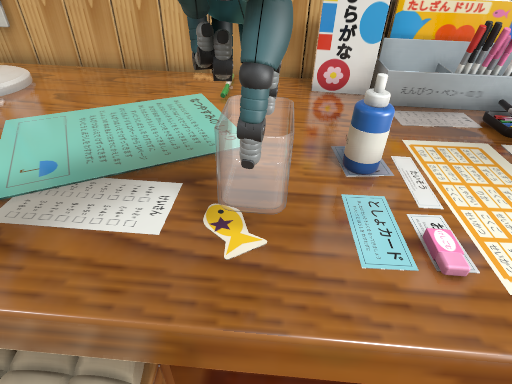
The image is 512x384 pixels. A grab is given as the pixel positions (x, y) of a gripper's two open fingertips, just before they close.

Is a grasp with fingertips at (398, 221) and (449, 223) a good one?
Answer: No

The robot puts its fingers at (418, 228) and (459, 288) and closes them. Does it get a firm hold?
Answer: Yes

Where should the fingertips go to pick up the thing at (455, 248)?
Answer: [[418, 252], [470, 256]]

